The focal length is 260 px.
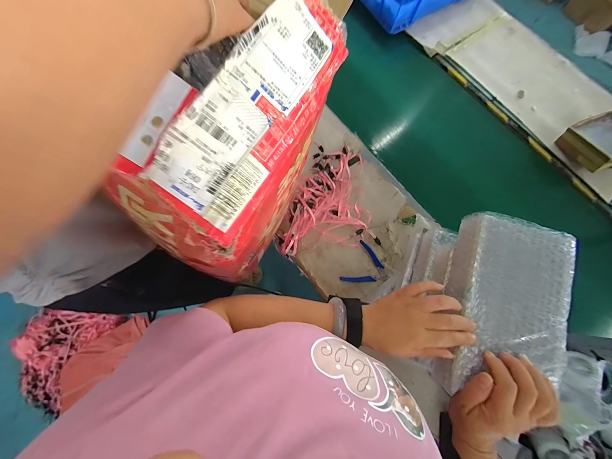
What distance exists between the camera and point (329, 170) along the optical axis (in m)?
0.73

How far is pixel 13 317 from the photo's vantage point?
4.740 feet

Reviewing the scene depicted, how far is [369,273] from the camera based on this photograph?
0.66 meters

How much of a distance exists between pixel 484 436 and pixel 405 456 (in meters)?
0.18

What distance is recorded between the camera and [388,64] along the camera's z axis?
102.3 cm

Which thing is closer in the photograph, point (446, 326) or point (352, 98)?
point (446, 326)

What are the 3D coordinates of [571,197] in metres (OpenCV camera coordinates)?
(0.826, -0.099, 0.816)

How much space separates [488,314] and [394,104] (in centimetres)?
94.5

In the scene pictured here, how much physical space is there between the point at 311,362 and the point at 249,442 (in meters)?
0.10

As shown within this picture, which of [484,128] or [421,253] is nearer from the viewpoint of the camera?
[421,253]

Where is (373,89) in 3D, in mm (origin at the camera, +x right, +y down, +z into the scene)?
(286, -591, 1107)

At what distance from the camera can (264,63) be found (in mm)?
231

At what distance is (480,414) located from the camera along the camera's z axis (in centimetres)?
31.6

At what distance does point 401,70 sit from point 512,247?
0.89 metres

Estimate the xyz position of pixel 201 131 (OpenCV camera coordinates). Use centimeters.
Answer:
(-8.5, -8.0, 21.4)

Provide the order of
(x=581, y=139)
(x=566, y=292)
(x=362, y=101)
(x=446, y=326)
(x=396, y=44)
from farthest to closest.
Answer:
1. (x=362, y=101)
2. (x=396, y=44)
3. (x=581, y=139)
4. (x=566, y=292)
5. (x=446, y=326)

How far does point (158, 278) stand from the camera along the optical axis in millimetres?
593

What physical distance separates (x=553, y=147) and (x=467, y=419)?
0.89 m

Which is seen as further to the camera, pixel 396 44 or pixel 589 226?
pixel 396 44

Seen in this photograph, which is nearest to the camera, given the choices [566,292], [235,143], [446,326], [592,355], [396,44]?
[235,143]

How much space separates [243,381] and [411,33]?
113.9 cm

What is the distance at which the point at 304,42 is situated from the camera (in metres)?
0.25

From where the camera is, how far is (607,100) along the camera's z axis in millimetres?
815
